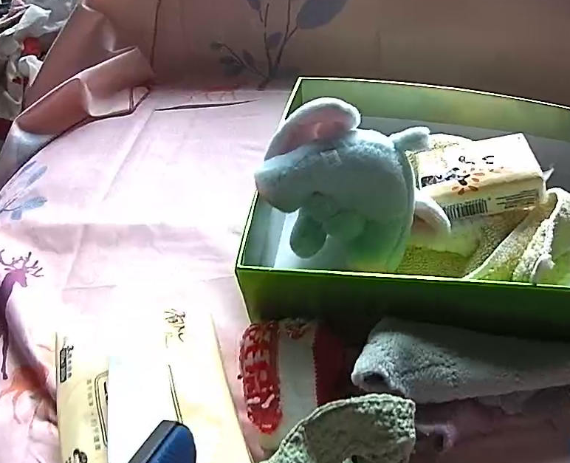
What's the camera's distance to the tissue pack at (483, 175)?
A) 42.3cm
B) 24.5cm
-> B
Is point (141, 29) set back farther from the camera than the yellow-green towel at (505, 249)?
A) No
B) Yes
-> B
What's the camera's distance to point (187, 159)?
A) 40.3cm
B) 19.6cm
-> A
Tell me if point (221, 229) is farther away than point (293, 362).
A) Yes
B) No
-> A
